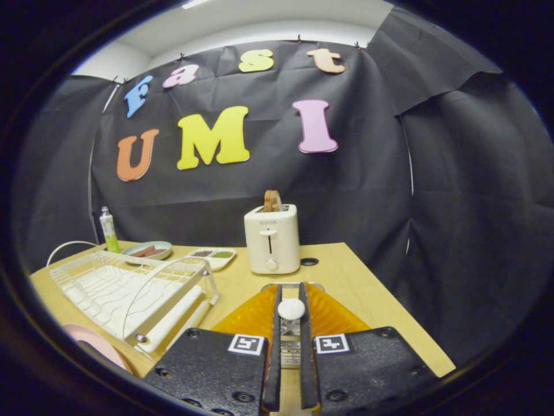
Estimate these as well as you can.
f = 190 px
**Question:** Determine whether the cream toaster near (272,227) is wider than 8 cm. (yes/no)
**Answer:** Yes

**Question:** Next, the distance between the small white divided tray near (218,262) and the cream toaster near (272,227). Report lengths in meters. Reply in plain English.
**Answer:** Between the small white divided tray near (218,262) and the cream toaster near (272,227), the distance is 0.235 m.

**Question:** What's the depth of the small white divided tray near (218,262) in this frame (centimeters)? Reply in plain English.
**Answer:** The small white divided tray near (218,262) appears at a camera distance of 49.4 cm.

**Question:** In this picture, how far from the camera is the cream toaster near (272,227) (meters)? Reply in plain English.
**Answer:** The distance from the camera to the cream toaster near (272,227) is 0.395 m.

